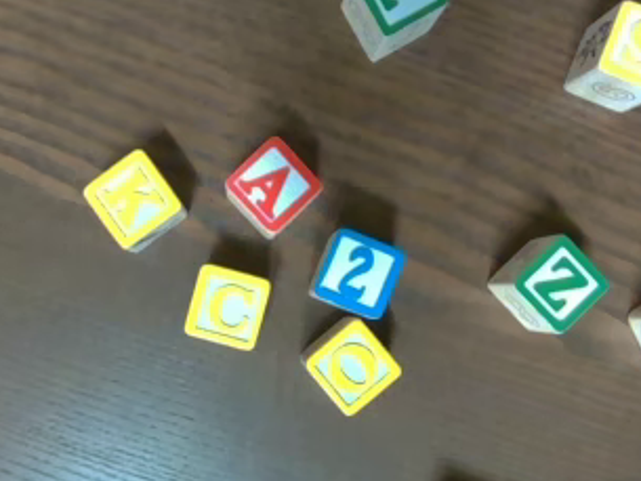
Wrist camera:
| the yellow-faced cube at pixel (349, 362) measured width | 3.0 cm |
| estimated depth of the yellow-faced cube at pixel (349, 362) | 27.9 cm |
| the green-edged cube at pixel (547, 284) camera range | 27.6 cm |
